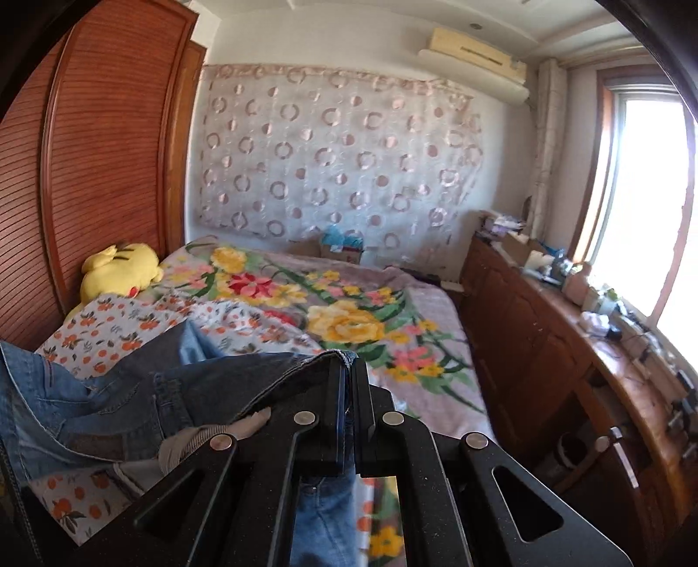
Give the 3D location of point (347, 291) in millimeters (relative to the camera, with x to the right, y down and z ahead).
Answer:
(4, -31, 1237)

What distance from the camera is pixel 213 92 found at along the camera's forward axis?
1.513 metres

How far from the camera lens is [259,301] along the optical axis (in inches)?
41.39

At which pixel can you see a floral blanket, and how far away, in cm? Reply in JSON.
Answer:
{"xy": [349, 314], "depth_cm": 108.5}

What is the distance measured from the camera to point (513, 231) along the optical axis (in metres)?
1.566

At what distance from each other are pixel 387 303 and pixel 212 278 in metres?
0.791

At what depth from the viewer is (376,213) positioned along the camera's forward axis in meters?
1.948

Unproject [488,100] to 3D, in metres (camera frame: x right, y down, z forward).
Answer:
(1.063, -1.478, 1.411)

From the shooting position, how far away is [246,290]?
43.46 inches

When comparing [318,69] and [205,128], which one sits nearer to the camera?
[318,69]

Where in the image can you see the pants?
(131, 393)

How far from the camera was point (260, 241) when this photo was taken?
212.2cm

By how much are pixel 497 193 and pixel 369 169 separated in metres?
1.011

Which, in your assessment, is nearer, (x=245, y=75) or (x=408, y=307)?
(x=408, y=307)

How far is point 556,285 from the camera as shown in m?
1.217

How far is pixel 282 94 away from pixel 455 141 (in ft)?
4.316

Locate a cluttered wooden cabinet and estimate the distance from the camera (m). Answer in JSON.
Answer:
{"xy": [545, 332], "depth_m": 0.992}

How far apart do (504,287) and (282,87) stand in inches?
80.68

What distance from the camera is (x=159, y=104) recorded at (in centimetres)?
79.1

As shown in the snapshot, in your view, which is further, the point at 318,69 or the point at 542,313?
the point at 318,69

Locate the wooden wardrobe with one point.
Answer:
(100, 166)
